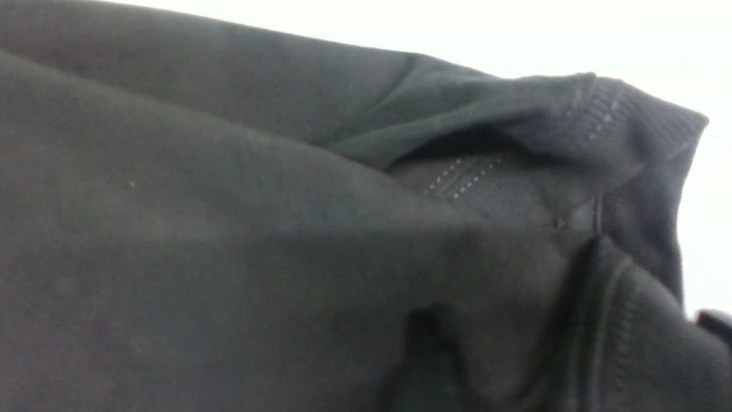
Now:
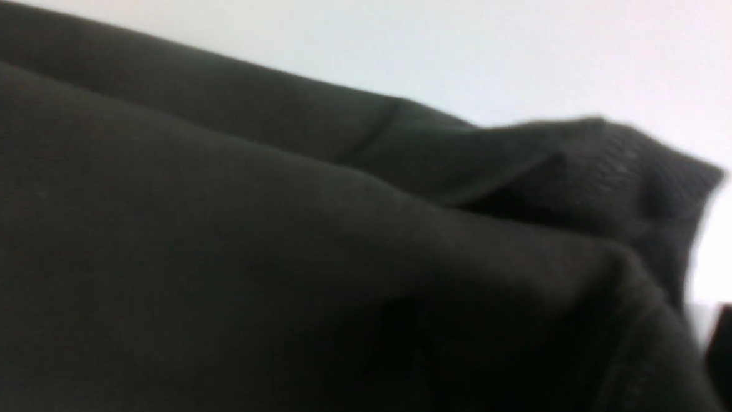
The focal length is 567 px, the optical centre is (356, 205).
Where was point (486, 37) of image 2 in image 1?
out of view
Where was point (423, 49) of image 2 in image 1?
out of view
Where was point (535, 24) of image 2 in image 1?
out of view
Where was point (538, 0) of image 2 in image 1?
out of view
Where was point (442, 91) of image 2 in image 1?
out of view
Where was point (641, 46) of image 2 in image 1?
out of view
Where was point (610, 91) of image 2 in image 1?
out of view
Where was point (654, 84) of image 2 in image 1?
out of view
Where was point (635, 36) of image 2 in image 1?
out of view
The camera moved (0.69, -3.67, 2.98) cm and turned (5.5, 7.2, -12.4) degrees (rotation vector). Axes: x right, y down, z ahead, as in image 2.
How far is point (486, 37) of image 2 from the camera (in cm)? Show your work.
Same point in image 1: out of view, so can't triangulate
Estimated depth ≈ 12.1 cm
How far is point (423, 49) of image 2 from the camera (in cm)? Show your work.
Same point in image 1: out of view, so can't triangulate
Estimated depth ≈ 12.2 cm
